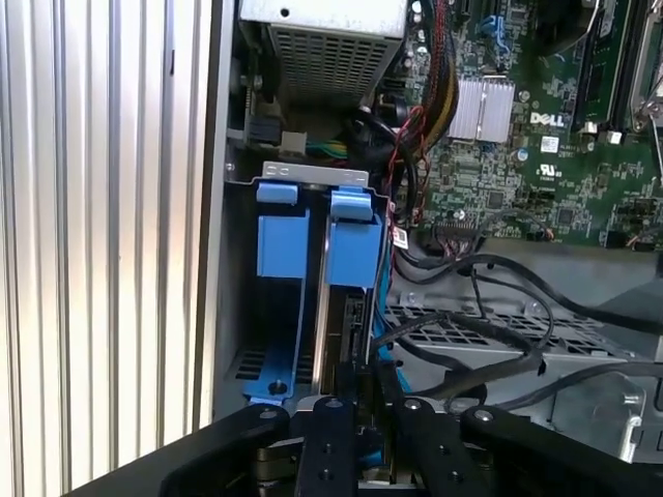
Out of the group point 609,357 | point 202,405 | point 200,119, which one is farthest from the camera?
point 200,119

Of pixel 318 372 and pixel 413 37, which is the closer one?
pixel 318 372

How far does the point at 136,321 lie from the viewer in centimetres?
33.2

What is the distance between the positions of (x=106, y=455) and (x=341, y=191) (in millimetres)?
324

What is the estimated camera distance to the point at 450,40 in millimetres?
227

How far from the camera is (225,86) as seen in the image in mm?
151

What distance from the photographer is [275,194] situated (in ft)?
0.543

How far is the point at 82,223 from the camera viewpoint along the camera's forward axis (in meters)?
0.317

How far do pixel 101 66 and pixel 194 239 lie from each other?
5.71 inches

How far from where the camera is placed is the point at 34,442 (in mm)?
338

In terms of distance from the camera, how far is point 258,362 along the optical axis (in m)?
0.250

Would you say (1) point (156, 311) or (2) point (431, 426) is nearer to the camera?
(2) point (431, 426)

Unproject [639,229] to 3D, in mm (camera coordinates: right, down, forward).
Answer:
(247, -20, 324)

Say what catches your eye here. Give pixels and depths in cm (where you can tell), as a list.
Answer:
- looping cables (495, 330)
- silver finned heatsink (483, 109): 29.6 cm

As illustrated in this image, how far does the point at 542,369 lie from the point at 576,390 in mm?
21

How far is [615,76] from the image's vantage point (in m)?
0.278

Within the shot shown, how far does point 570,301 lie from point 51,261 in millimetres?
406

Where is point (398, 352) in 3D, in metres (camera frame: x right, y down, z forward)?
(0.040, 0.059, 0.244)
